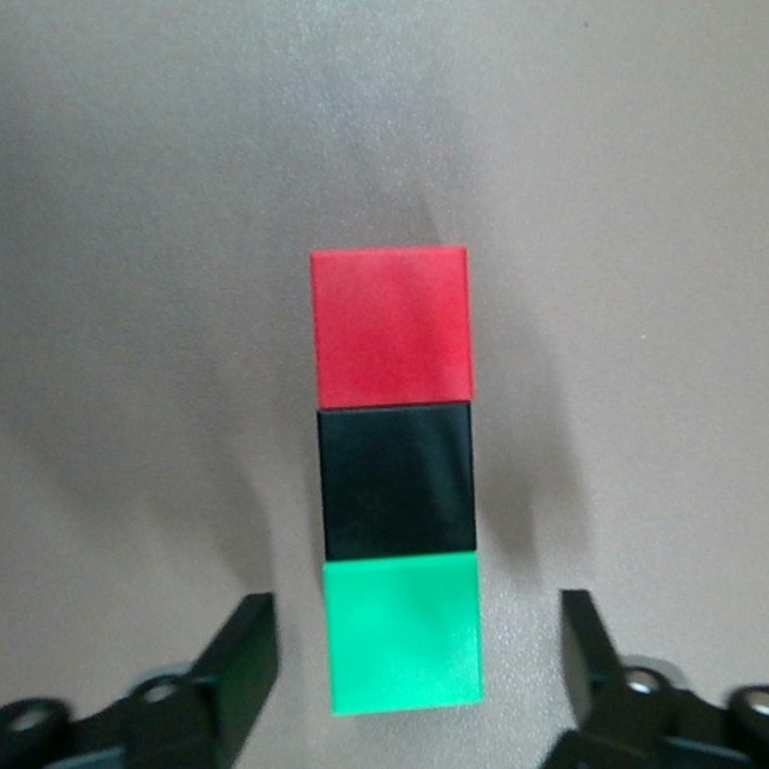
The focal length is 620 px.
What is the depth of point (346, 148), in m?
0.172
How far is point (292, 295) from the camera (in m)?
0.171
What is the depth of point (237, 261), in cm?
16.9
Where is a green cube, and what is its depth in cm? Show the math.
Pixel: (402, 616)
Endpoints: (329, 638), (479, 628)
Size in the image = √((479 - 329)² + (638 - 628)²) = 150 px
Real size ≈ 3.3 cm
Distance from the camera = focal length × real size / size in the image = 620 × 3.3 / 150 = 13.6 cm
